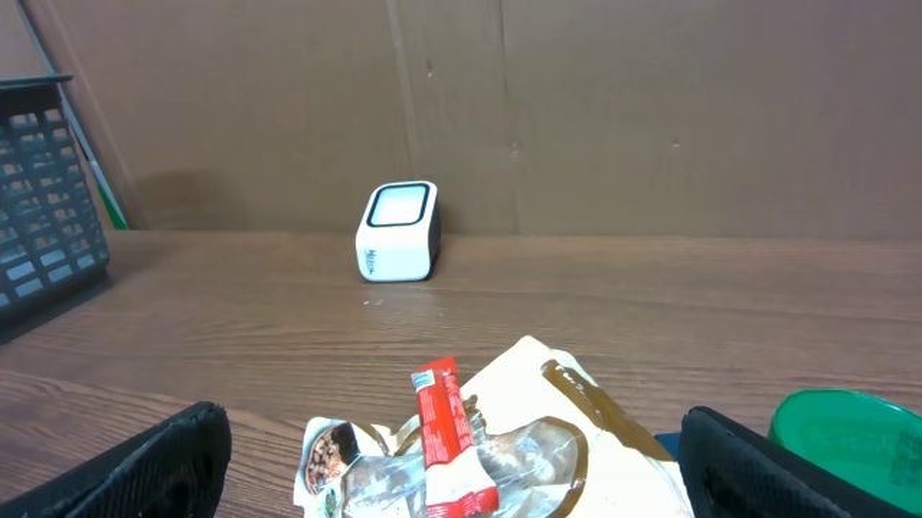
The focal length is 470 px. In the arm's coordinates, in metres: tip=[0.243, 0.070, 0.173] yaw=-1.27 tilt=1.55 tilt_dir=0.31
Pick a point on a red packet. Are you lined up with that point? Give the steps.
Red packet: pixel (463, 494)
Where the gripper would land, going straight down: below the image
Gap right in the image ≈ -0.013 m
Gap up in the image ≈ 0.071 m
Image right, in the arm's axes = (cos(yaw), sin(yaw)) = (cos(-1.27), sin(-1.27)) = (0.296, -0.955)
Image up, in the arm's axes = (-sin(yaw), cos(yaw)) = (0.955, 0.296)
Move = gap right × image right + gap up × image up = -0.013 × (0.296, -0.955) + 0.071 × (0.955, 0.296) = (0.064, 0.033) m
Goal = tip + move = (0.243, 0.070) + (0.064, 0.033) = (0.307, 0.103) m
Distance to move = √(0.064² + 0.033²) = 0.072 m
Lined up (within 0.02 m)? 0.072 ≥ 0.02, so no
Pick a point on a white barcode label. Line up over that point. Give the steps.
White barcode label: pixel (424, 379)
Where the gripper would land, going straight down: below the image
Gap right in the image ≈ -0.042 m
Gap up in the image ≈ 0.182 m
Image right, in the arm's axes = (cos(yaw), sin(yaw)) = (cos(-1.27), sin(-1.27)) = (0.296, -0.955)
Image up, in the arm's axes = (-sin(yaw), cos(yaw)) = (0.955, 0.296)
Move = gap right × image right + gap up × image up = -0.042 × (0.296, -0.955) + 0.182 × (0.955, 0.296) = (0.161, 0.094) m
Goal = tip + move = (0.243, 0.070) + (0.161, 0.094) = (0.404, 0.164) m
Distance to move = √(0.161² + 0.094²) = 0.186 m
Lined up before the move (within 0.02 m)? 0.186 ≥ 0.02, so no
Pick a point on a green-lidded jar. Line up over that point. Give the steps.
Green-lidded jar: pixel (853, 432)
Where the gripper would land, going straight down: below the image
Gap right in the image ≈ 0.158 m
Gap up in the image ≈ 0.078 m
Image right, in the arm's axes = (cos(yaw), sin(yaw)) = (cos(-1.27), sin(-1.27)) = (0.296, -0.955)
Image up, in the arm's axes = (-sin(yaw), cos(yaw)) = (0.955, 0.296)
Move = gap right × image right + gap up × image up = 0.158 × (0.296, -0.955) + 0.078 × (0.955, 0.296) = (0.121, -0.128) m
Goal = tip + move = (0.243, 0.070) + (0.121, -0.128) = (0.364, -0.058) m
Distance to move = √(0.121² + (-0.128)²) = 0.176 m
Lined up before the move (within 0.02 m)? 0.176 ≥ 0.02, so no
